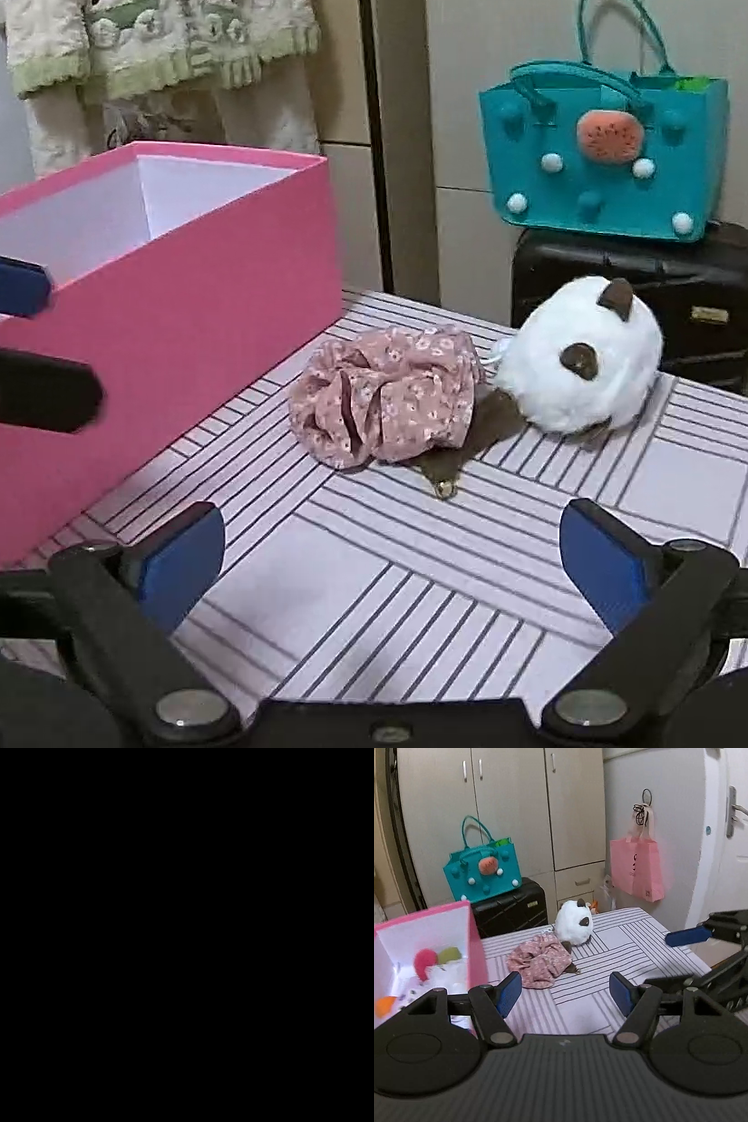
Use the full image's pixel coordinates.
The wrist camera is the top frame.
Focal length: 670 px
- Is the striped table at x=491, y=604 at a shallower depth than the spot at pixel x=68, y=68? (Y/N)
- Y
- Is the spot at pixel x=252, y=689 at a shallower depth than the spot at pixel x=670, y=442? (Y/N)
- Y
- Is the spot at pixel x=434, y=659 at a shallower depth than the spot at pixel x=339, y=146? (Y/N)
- Y
